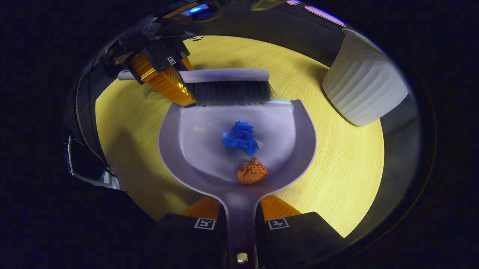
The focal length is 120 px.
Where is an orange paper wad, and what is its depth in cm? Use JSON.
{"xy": [252, 172], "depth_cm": 14.5}
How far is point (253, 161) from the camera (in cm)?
15.3
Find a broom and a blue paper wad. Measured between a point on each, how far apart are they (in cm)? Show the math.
Broom: pixel (228, 84), depth ≈ 15.3 cm
Blue paper wad: pixel (240, 137), depth ≈ 16.4 cm
Offset in the image plane ≈ 8.7 cm
Depth offset = 16.4 - 15.3 = 1.1 cm
Straight-line distance = sqrt(offset in the image plane^2 + depth offset^2) = sqrt(8.7^2 + 1.1^2) = 8.8 cm
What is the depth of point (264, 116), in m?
0.173
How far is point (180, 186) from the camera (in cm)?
14.8
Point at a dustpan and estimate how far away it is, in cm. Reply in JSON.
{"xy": [299, 149], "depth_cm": 14.4}
